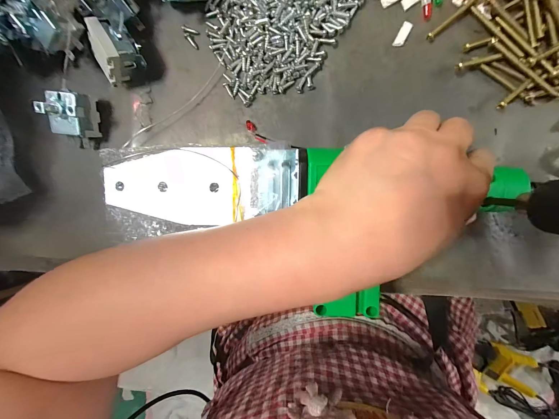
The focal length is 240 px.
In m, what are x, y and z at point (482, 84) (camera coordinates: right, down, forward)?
(0.154, -0.095, 0.186)

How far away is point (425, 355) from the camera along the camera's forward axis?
0.259 m

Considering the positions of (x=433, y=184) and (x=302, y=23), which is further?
(x=302, y=23)

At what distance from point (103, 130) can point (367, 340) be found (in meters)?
0.331

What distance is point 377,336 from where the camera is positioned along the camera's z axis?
256mm

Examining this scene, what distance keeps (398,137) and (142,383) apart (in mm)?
1280

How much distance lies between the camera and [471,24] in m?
0.184

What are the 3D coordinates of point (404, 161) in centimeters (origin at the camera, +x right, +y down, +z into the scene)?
(6.2, -2.4, 12.2)

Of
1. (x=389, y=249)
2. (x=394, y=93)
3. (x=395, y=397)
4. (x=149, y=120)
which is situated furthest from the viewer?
(x=149, y=120)

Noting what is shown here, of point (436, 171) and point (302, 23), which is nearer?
point (436, 171)

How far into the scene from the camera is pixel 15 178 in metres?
0.240

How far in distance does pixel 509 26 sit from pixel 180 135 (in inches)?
10.35

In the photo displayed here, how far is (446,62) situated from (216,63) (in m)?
0.183

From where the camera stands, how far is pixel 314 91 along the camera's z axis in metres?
0.203

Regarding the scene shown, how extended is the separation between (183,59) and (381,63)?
167 millimetres

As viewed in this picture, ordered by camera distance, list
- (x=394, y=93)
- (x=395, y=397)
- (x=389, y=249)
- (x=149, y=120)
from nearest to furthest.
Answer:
1. (x=389, y=249)
2. (x=395, y=397)
3. (x=394, y=93)
4. (x=149, y=120)

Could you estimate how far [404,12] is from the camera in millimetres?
187

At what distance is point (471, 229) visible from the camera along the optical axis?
7.77 inches

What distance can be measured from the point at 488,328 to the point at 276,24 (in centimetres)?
122.8

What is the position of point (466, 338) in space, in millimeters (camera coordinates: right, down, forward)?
(253, 175, 331)

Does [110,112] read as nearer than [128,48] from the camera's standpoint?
No

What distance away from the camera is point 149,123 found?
21.9 cm

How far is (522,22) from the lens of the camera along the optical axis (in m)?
0.172
